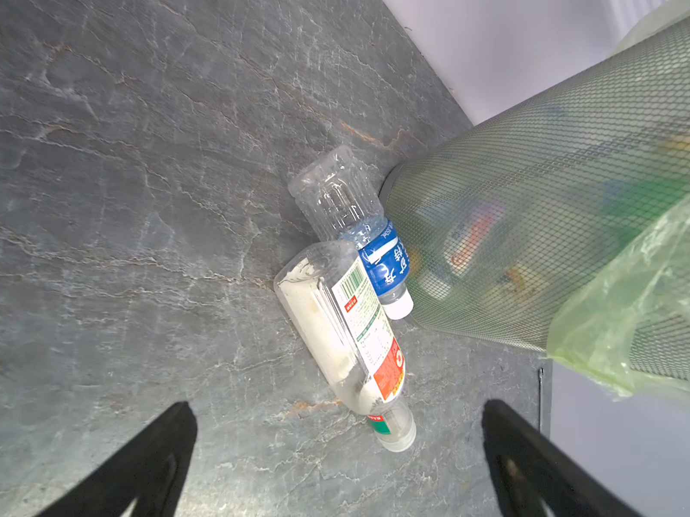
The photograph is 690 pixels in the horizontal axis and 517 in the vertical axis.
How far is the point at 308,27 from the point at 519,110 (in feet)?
0.712

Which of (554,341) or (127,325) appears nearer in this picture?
(127,325)

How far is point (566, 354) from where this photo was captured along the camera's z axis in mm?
218

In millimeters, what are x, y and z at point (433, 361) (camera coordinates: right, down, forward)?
(115, 127, 390)

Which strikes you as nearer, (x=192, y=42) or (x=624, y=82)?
(x=624, y=82)

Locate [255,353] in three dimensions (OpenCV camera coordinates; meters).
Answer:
(-0.073, 0.072, 0.233)

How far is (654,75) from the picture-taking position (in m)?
0.177

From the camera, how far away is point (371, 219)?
0.245m

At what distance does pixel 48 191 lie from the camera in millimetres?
159

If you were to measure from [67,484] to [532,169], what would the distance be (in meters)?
0.347

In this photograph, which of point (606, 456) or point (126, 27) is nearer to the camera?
point (126, 27)

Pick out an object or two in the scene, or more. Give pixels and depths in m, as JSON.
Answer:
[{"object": "blue label", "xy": [386, 260], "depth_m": 0.252}]

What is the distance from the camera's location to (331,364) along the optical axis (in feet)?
0.746

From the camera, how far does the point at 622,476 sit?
56.9 cm

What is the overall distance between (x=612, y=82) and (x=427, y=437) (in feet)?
1.199

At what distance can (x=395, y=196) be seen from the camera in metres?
0.324

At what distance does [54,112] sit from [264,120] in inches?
5.48

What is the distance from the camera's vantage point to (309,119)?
28.5 centimetres
